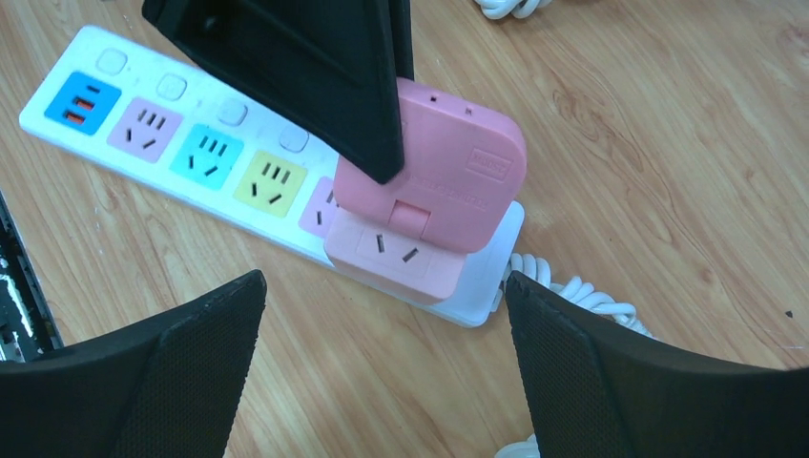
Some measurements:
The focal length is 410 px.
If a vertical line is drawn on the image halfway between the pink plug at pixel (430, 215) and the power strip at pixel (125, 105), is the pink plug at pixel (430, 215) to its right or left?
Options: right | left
right
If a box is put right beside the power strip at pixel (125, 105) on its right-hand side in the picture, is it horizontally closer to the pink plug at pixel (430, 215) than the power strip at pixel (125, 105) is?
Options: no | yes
yes
